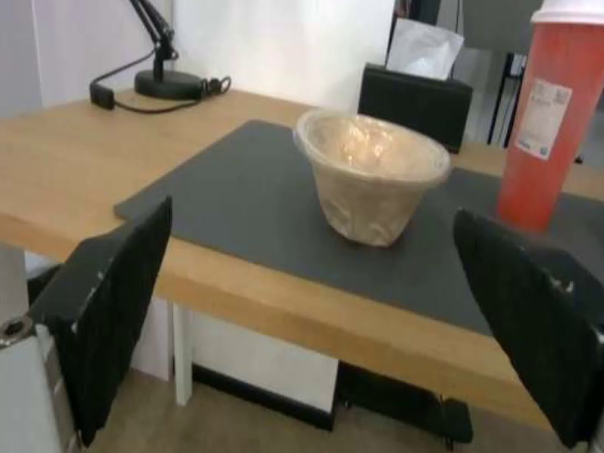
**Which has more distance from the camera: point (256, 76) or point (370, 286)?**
Point (256, 76).

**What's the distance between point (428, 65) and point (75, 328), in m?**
0.75 m.

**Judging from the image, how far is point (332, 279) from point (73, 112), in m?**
0.50 m.

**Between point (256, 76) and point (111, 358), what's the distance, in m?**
0.87 m.

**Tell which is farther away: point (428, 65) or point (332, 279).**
Point (428, 65).

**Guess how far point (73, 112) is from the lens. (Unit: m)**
0.56 m.

